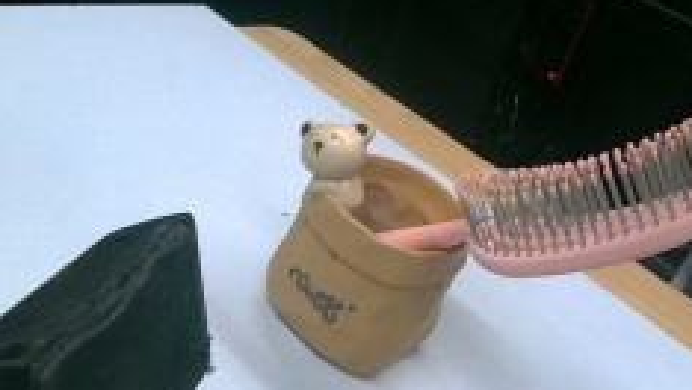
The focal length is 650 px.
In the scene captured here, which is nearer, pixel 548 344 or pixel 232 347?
pixel 232 347

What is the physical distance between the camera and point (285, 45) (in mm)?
662

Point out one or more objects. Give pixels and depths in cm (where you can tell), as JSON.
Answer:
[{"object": "tan cup", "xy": [362, 279], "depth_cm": 26.8}, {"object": "pink brush", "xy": [637, 199]}]

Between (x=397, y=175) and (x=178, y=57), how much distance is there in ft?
0.924

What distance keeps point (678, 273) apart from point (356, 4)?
1058 millimetres

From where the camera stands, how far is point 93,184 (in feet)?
1.209

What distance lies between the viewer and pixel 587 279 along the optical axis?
16.28 inches

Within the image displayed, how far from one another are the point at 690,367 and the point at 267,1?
134.0 centimetres

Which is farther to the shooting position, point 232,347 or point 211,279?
point 211,279

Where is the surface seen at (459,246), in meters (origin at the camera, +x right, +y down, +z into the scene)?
(0.048, 0.022, 0.266)

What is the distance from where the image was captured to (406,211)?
0.317 metres

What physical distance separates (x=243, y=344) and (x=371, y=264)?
3.02 inches

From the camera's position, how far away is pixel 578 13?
185.3 centimetres

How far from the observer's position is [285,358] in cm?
29.7

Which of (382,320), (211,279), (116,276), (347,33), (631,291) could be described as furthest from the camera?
(347,33)

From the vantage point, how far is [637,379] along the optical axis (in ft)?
1.113

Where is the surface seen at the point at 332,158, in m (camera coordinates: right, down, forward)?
(-0.004, -0.015, 0.267)

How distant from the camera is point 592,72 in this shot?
6.124ft
